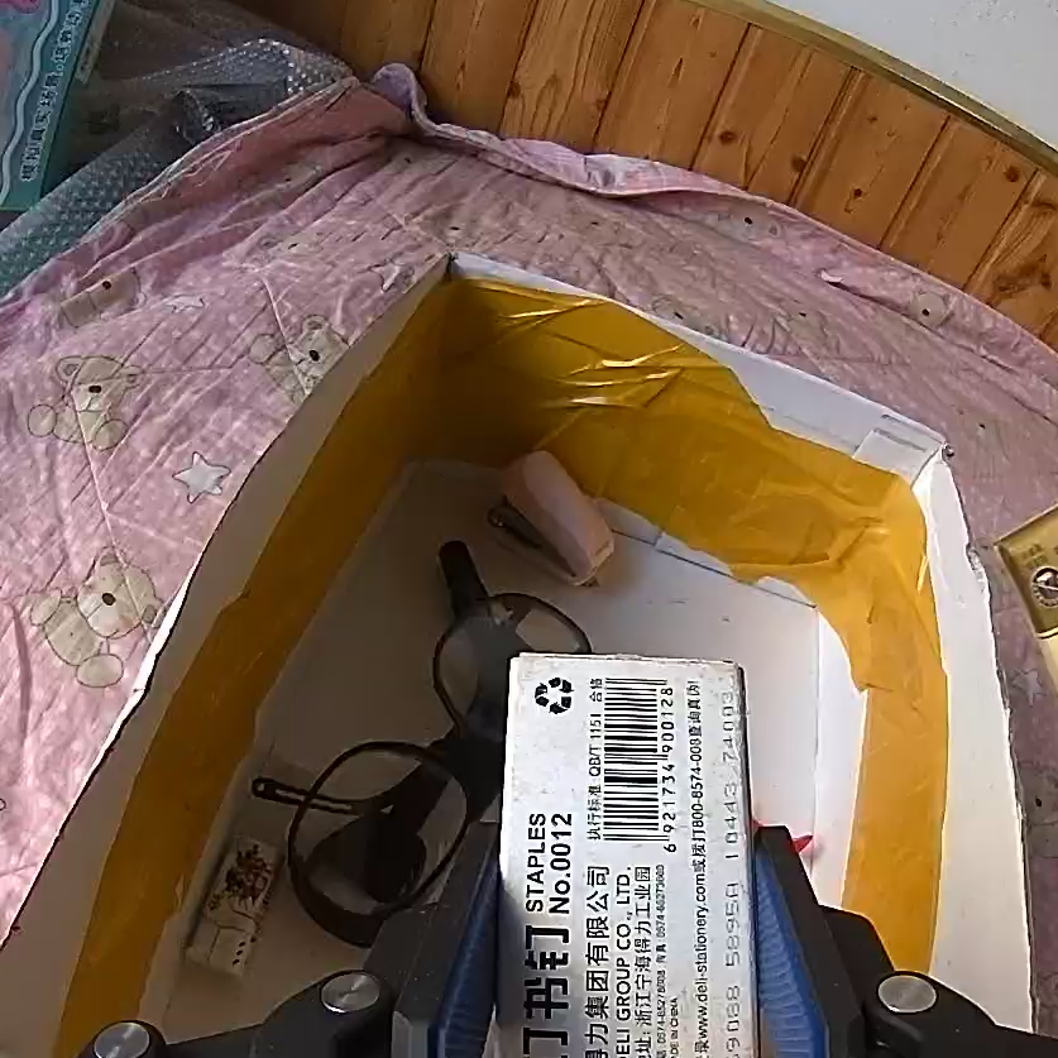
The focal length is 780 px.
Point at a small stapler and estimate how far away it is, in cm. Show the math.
Location: (558, 529)
Edge pixels: (503, 470), (599, 566)
Span in pixels = √((599 - 503)² + (566 - 470)²) = 136 px
True span ≈ 5.7 cm
Depth = focal length · true span / span in pixels = 780 · 5.7 / 136 = 32.7 cm
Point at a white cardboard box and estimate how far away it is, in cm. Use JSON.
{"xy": [986, 799], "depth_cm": 19.4}
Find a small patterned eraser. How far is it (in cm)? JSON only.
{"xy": [243, 887], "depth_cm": 21.3}
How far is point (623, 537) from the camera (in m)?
0.36
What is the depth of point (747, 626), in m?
0.35
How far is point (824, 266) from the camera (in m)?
0.60
